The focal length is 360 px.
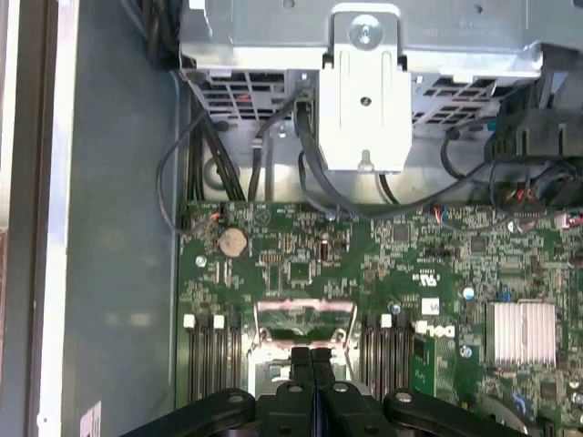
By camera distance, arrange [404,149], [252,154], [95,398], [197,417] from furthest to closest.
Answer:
[252,154], [404,149], [95,398], [197,417]

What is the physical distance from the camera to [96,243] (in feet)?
0.500

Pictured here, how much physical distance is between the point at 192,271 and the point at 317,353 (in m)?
0.144

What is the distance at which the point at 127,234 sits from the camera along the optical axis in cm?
18.4

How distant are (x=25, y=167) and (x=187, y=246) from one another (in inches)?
6.03

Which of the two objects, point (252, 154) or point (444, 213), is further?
point (252, 154)

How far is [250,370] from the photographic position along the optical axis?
259 mm

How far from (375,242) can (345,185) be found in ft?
0.165

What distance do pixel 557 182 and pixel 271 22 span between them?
0.239m

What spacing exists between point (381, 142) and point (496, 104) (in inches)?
4.01

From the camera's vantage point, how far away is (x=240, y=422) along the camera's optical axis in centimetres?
10.5

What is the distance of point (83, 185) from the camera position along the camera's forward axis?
14.2 centimetres

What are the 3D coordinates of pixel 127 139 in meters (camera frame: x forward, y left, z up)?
(0.182, 0.082, 0.042)

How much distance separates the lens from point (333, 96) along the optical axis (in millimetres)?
187

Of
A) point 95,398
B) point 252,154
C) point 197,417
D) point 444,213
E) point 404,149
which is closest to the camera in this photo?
point 197,417

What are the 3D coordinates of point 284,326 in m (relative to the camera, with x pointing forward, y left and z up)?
(0.263, 0.003, -0.076)

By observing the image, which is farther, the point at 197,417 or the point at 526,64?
the point at 526,64

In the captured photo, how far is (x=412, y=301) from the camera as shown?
10.41 inches

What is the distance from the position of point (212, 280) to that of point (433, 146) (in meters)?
0.199

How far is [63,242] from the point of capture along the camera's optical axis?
116 mm

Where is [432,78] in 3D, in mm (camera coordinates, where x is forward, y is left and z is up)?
(198, -79, 80)

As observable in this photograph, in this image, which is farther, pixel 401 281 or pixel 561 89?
pixel 401 281

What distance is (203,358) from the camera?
0.260 m
